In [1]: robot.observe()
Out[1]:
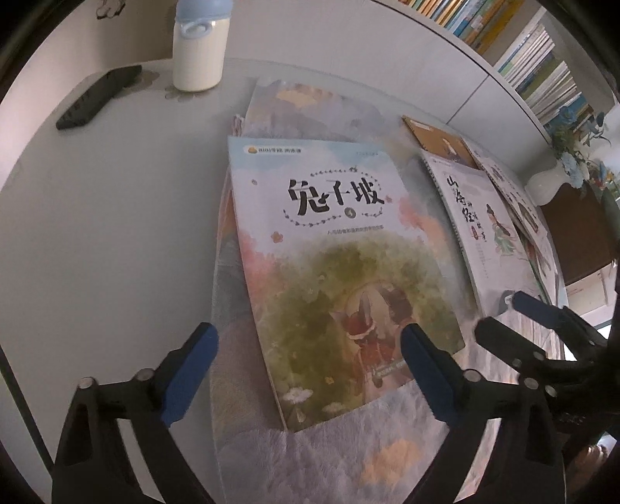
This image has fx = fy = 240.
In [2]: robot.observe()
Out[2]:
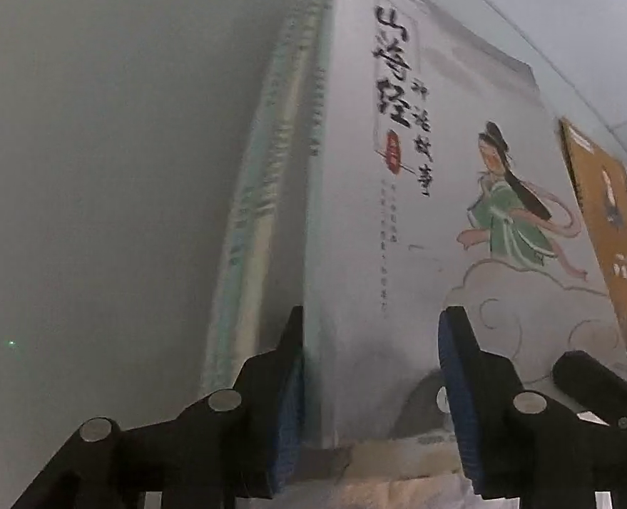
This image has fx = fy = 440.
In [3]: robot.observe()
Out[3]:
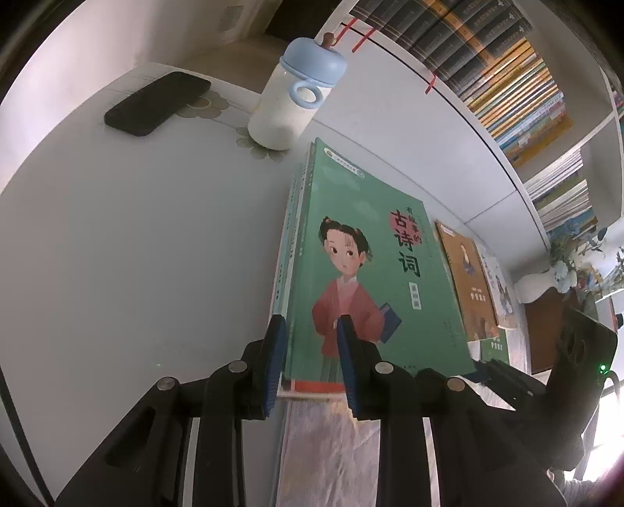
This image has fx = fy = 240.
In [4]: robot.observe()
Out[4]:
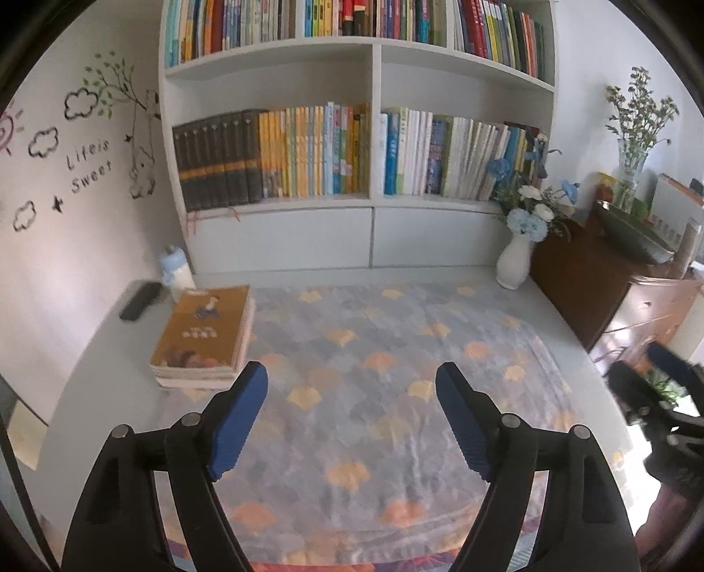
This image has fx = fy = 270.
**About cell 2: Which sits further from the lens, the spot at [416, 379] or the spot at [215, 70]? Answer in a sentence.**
The spot at [215, 70] is the more distant one.

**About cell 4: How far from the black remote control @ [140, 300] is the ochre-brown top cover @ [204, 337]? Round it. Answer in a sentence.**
The distance is about 36 centimetres.

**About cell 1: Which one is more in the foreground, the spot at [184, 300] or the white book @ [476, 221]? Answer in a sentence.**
The nearer one is the spot at [184, 300].

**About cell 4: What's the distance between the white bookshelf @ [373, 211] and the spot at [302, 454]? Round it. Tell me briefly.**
Straight line: 52 centimetres.

